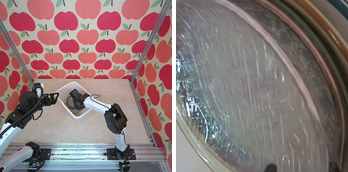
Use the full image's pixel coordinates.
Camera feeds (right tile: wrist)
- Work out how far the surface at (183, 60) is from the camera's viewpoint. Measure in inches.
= 6.4
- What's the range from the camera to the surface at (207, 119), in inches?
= 7.3
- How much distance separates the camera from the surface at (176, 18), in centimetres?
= 13.4
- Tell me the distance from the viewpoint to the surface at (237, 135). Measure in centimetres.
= 17.0
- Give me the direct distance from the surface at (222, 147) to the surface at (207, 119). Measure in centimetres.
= 2.6
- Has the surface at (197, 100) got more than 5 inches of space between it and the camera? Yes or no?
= Yes
